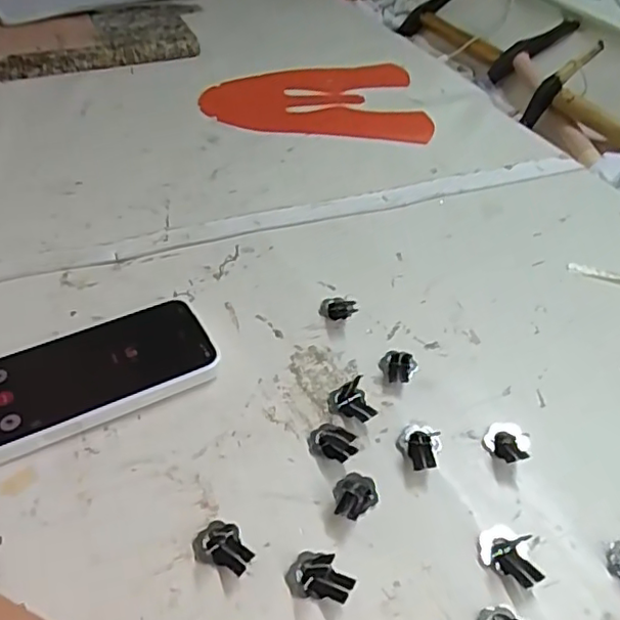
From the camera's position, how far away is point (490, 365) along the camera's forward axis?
0.450 meters

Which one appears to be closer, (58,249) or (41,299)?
(41,299)

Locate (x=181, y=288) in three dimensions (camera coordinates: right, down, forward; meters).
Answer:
(-0.103, -0.018, 0.500)

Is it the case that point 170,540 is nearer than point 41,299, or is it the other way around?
point 170,540

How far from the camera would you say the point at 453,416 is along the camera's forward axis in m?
0.413

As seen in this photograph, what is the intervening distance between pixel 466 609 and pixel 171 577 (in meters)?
0.155

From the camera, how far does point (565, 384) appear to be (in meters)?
0.438

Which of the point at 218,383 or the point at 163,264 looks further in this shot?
the point at 163,264

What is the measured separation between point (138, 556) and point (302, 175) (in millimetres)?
397

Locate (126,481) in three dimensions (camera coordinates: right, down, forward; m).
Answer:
(-0.110, 0.102, 0.371)

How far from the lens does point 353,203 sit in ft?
1.962

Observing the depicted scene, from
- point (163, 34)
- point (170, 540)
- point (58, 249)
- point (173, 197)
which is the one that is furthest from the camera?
point (163, 34)

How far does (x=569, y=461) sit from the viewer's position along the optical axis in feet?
1.284

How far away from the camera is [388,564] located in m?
0.337

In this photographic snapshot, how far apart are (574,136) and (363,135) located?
0.257 meters

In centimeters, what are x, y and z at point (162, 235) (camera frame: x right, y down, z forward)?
(-13.1, -6.5, 54.9)

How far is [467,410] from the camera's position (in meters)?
0.418

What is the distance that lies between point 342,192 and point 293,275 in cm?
13.0

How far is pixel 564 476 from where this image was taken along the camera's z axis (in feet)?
1.259

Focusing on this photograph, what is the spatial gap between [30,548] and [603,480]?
13.22 inches

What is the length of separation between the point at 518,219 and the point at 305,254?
0.206 meters

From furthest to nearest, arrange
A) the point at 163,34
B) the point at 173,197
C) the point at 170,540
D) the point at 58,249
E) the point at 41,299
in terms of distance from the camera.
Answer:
1. the point at 163,34
2. the point at 173,197
3. the point at 58,249
4. the point at 41,299
5. the point at 170,540

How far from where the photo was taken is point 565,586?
33.2 cm
